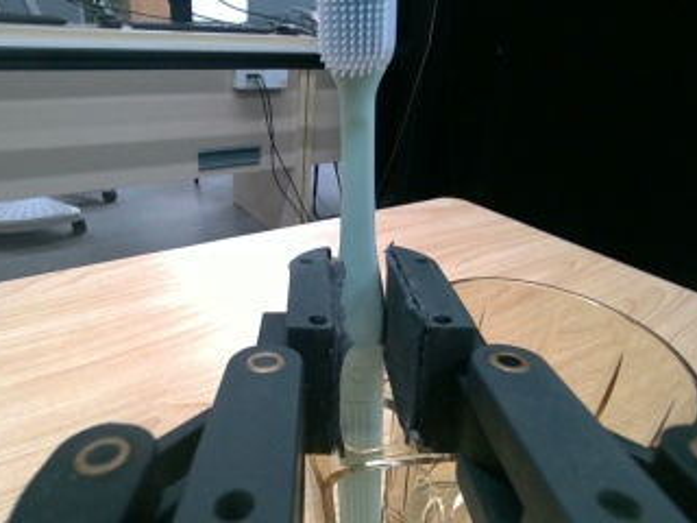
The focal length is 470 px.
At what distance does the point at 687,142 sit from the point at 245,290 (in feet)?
3.445

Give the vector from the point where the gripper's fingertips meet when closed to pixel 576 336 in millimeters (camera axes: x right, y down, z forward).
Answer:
(77, 18, 54)

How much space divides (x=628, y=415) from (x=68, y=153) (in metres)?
1.440

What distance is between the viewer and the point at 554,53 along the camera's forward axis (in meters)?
1.211

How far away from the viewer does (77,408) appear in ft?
0.745

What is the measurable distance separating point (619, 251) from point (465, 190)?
1.647 ft

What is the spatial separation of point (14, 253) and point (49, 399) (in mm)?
1765

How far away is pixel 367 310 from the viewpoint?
0.110 m

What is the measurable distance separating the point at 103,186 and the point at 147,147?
17.3 centimetres

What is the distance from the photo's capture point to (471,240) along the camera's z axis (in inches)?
18.10

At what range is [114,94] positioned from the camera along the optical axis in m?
1.248

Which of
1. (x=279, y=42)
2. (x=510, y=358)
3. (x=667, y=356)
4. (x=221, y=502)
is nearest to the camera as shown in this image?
(x=221, y=502)

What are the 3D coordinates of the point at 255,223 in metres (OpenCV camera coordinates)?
(-0.401, -0.163, 2.009)

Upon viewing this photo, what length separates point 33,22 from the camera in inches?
50.42

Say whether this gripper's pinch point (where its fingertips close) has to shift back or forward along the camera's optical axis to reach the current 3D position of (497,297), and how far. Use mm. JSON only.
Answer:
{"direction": "forward", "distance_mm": 57}

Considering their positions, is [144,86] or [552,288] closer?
[552,288]

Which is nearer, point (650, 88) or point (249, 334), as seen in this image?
point (249, 334)

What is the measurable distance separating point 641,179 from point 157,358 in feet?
3.778

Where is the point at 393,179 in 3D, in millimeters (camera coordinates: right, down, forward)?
(136, -255, 1495)

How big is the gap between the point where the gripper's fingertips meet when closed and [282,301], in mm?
227

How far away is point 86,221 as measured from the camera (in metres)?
1.928

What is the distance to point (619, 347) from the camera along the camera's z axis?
157 mm

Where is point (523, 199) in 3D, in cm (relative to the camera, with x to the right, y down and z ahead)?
(48.6, -17.3, 136.1)

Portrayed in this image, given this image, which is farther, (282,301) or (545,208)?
(545,208)

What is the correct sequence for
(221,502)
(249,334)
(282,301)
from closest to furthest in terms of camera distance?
1. (221,502)
2. (249,334)
3. (282,301)

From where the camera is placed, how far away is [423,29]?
1.286 metres

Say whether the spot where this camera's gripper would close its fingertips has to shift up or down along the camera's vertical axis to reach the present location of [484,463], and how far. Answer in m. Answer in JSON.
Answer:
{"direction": "down", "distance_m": 0.023}
